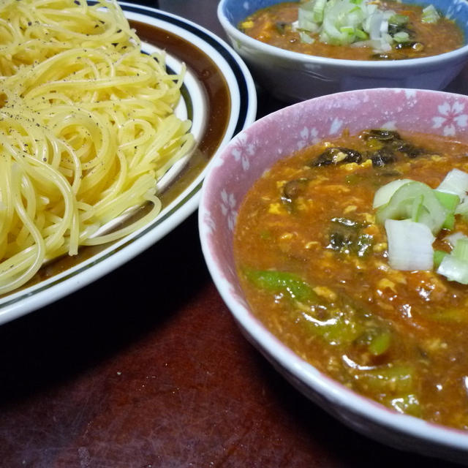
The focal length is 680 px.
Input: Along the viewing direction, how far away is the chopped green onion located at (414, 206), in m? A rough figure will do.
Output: roughly 0.23 m
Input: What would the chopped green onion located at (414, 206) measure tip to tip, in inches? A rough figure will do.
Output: roughly 1 in
